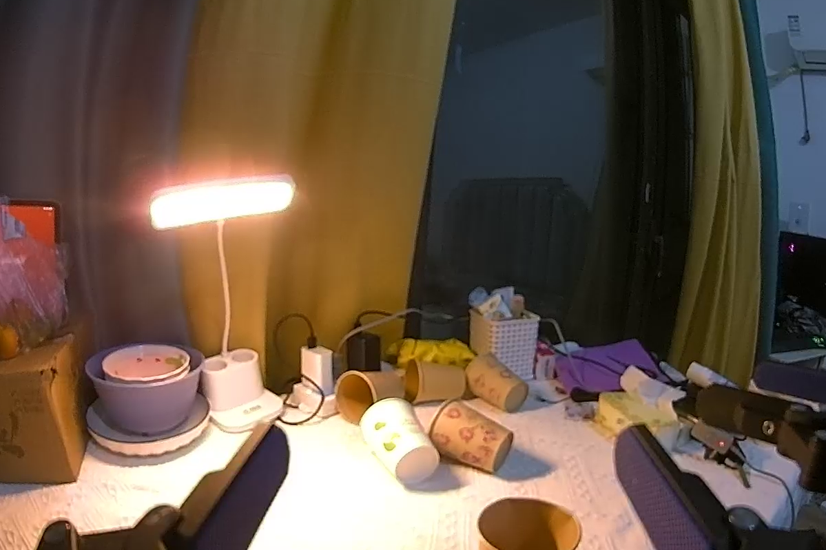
need width of the brown patterned cup at (x=460, y=432)
Give it in mm.

Around 61 mm.

The brown patterned cup at (x=460, y=432), length end to end? Give it in mm.

Around 93 mm.

Camera-wise, the desk lamp at (x=235, y=392) or the plate at (x=120, y=441), which is closer?

The plate.

For the log: distance between the plate at (x=120, y=441) and the desk lamp at (x=235, y=392)? Give it in mm.

Around 186 mm.

How much distance lies between the brown patterned cup at (x=460, y=432) and the white basket at (x=510, y=339), point to point? Give it in mm.

Around 286 mm.

